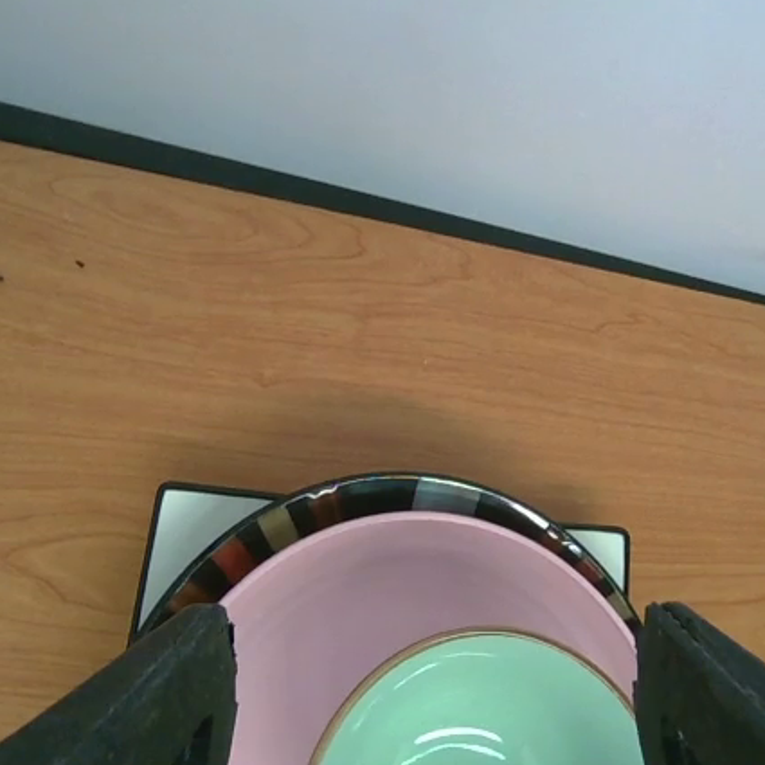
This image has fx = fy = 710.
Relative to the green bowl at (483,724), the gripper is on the left.
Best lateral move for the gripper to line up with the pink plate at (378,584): left.
